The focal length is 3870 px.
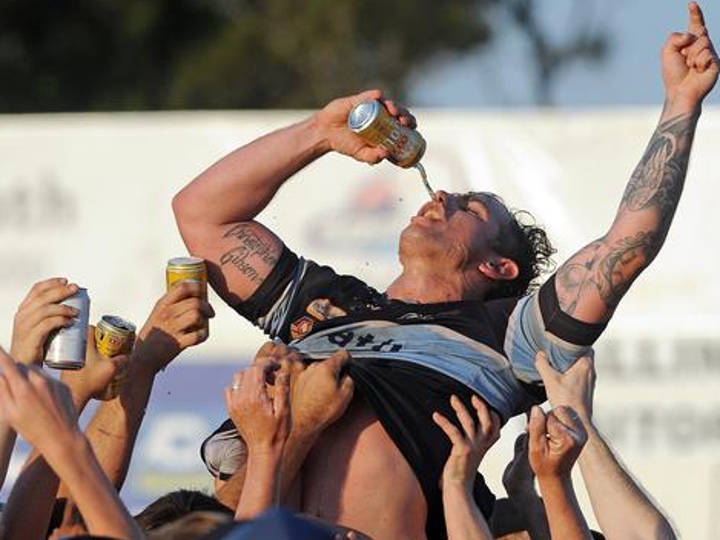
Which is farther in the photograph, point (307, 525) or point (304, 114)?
point (304, 114)

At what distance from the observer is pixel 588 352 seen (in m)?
9.61

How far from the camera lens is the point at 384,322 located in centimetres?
1026

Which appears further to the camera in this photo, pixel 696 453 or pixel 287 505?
pixel 696 453

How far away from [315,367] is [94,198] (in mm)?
12339

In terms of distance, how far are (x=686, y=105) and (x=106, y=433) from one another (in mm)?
1805

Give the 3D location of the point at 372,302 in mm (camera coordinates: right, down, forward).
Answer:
(34, 91, 10648)

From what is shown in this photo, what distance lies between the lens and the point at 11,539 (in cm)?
915

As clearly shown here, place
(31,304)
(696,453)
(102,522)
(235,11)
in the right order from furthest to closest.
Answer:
(235,11) > (696,453) > (31,304) > (102,522)

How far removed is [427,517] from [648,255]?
0.92 metres

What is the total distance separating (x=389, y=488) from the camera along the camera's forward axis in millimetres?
9601

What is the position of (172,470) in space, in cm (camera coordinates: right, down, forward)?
(-102, 109, 2098)

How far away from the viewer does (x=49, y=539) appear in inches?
372

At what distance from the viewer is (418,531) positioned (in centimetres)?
965

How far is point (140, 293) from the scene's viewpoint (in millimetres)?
21290

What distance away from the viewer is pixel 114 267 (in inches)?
842

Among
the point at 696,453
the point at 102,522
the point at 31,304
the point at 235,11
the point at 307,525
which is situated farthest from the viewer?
the point at 235,11

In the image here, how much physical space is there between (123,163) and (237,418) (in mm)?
13433

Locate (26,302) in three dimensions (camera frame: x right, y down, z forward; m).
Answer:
(-0.80, 0.08, 9.35)

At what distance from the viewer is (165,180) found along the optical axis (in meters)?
21.5

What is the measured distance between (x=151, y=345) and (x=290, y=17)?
37900 mm

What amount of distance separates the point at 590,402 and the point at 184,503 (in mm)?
1045

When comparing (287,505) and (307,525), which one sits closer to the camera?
(307,525)
